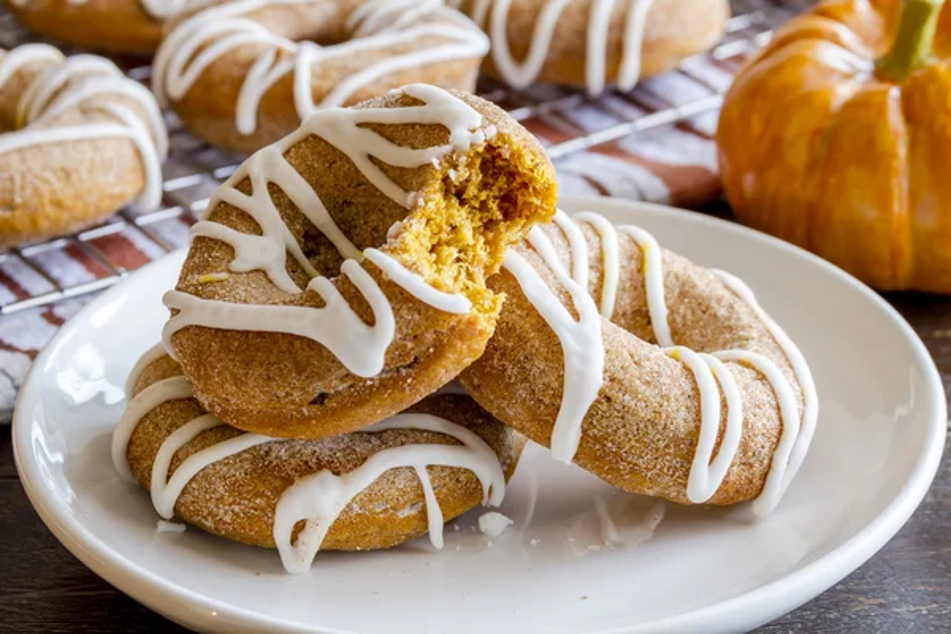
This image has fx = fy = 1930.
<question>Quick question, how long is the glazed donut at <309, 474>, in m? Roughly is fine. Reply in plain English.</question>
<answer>At full length, the glazed donut at <309, 474> measures close to 0.08 metres.</answer>
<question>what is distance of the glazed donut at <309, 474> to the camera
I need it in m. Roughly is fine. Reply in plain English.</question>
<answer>The estimated depth of the glazed donut at <309, 474> from the camera is 0.39 metres.</answer>
